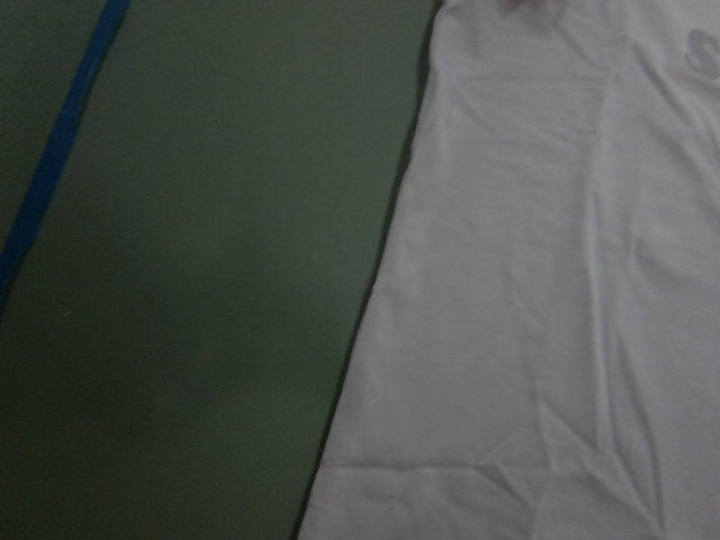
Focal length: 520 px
1. Determine whether the spot at column 231, row 422 or the spot at column 458, row 64 is closer to the camera.
A) the spot at column 231, row 422
B) the spot at column 458, row 64
A
2. Let me know the depth of the spot at column 324, row 230.
A) 17.0 cm
B) 12.0 cm
C) 24.3 cm
D) 8.4 cm
C
3. Distance of the spot at column 291, row 298 from camera < 9 cm?
A) Yes
B) No
B
4. The spot at column 677, row 375 is less than 60 cm from camera, true?
A) Yes
B) No
A
5. Estimate depth: the spot at column 565, row 451.
A) 25.0 cm
B) 51.8 cm
A
6. Give me the depth of the spot at column 343, row 174.
A) 108.1 cm
B) 51.9 cm
C) 12.0 cm
D) 24.9 cm
D
